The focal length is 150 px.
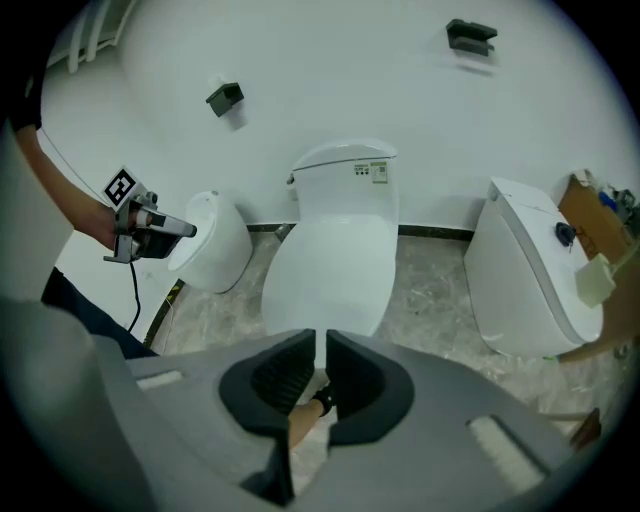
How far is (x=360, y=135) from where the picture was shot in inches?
23.55

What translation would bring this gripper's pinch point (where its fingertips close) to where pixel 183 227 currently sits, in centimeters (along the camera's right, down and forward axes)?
(-23.1, -10.1, 9.9)

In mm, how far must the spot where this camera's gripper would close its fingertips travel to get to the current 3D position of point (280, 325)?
281

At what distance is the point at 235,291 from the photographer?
106.0 centimetres

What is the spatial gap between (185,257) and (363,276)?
1000 millimetres

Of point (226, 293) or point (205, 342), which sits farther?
point (226, 293)

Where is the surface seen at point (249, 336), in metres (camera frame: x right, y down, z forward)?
(-0.432, 0.495, 0.800)

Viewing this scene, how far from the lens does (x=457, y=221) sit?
72.7cm

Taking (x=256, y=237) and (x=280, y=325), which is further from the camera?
(x=256, y=237)

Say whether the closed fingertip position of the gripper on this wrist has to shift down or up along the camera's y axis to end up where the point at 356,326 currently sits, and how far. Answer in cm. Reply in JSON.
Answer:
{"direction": "down", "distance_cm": 9.8}

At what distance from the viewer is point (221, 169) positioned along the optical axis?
3.222ft

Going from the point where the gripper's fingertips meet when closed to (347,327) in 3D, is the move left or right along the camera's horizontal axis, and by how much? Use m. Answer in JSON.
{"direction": "right", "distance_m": 0.064}

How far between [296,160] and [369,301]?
0.86 metres

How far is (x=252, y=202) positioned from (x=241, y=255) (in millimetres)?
462

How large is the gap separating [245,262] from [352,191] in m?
1.04

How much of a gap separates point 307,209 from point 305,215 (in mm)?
30

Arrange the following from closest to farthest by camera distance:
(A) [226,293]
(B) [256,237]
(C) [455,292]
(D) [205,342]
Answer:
(C) [455,292] < (D) [205,342] < (A) [226,293] < (B) [256,237]

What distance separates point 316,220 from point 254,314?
739mm

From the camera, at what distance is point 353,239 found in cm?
45.6

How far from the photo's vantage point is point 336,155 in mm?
452

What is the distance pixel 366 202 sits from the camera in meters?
0.52

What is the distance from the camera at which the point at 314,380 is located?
22.39 inches

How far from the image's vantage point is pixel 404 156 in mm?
600

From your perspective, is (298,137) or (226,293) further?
(226,293)

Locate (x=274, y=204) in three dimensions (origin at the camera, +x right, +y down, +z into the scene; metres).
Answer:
(-0.368, -0.402, 1.137)

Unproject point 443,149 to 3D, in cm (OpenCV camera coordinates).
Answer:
(56.8, -48.9, 49.5)

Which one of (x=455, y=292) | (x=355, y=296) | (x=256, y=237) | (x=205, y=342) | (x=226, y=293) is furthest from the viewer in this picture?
(x=256, y=237)
